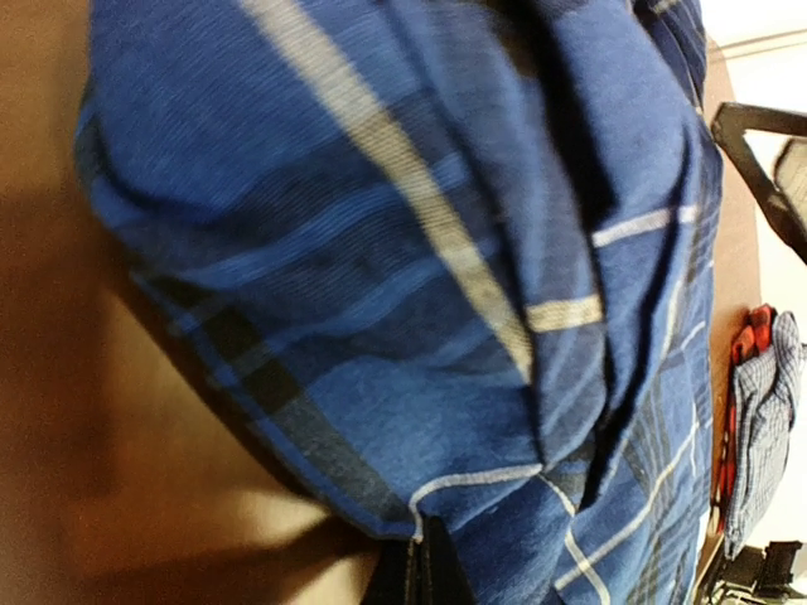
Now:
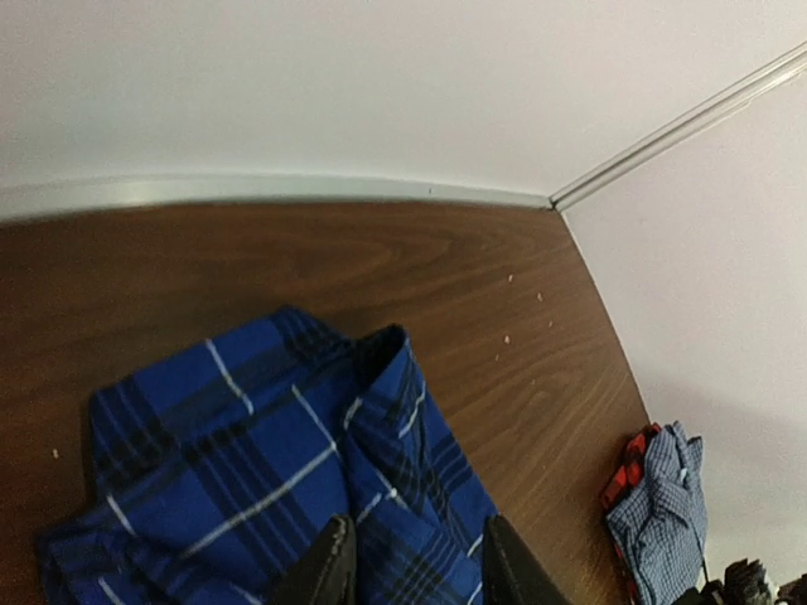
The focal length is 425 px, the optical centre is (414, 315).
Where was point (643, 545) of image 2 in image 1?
[763, 420]
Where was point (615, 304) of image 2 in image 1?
hidden
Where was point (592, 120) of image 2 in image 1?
out of view
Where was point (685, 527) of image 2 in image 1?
[789, 428]
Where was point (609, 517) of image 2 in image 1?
[740, 370]
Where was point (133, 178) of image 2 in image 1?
out of view
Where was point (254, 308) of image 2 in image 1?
out of view
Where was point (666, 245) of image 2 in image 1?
out of view
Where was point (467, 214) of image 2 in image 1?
out of view
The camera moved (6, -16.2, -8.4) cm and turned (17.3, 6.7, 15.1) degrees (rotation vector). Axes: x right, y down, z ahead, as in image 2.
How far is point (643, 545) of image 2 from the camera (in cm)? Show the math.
Same point in image 1: (763, 420)
Lens distortion: too large to triangulate
Depth by eye ≈ 39.7 cm
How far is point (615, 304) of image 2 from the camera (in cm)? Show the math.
Same point in image 1: hidden, so can't triangulate
Depth by eye ≈ 69.7 cm
